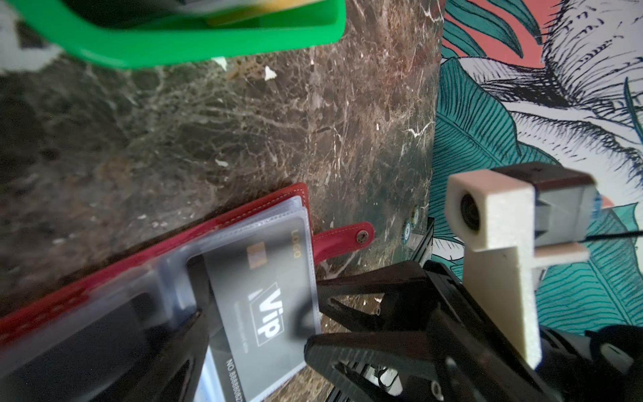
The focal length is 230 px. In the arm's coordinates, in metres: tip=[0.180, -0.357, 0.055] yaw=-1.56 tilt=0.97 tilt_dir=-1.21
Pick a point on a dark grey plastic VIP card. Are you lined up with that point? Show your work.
Dark grey plastic VIP card: at (260, 268)
Spot straight below the gripper: (263, 298)
Offset right in the image ~ -0.001 m
Offset up in the image ~ 0.015 m
Image right, in the arm's axes = (cos(yaw), sin(yaw)) = (cos(-1.56), sin(-1.56)) = (0.011, -1.000)
Image up, in the arm's axes = (-sin(yaw), cos(yaw)) = (1.000, 0.011)
Move = offset right * image right + offset up * image up = -0.001 * (0.011, -1.000) + 0.015 * (1.000, 0.011) = (0.015, 0.001) m
Goal = tip + move = (0.180, -0.357) + (0.015, 0.001) = (0.195, -0.356) m
Distance to move = sqrt(0.015**2 + 0.001**2) = 0.015 m
Lined up (within 0.02 m)? 0.015 < 0.02, so yes
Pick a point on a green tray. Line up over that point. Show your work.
Green tray: at (175, 39)
Spot straight below the gripper: (263, 298)
Offset right in the image ~ -0.043 m
Offset up in the image ~ 0.087 m
Image right, in the arm's axes = (cos(yaw), sin(yaw)) = (cos(-1.56), sin(-1.56)) = (0.011, -1.000)
Image up, in the arm's axes = (-sin(yaw), cos(yaw)) = (1.000, 0.011)
Move = offset right * image right + offset up * image up = -0.043 * (0.011, -1.000) + 0.087 * (1.000, 0.011) = (0.087, 0.044) m
Goal = tip + move = (0.180, -0.357) + (0.087, 0.044) = (0.267, -0.313) m
Distance to move = sqrt(0.087**2 + 0.044**2) = 0.097 m
Lined up before moving (within 0.02 m)? 0.097 >= 0.02, so no
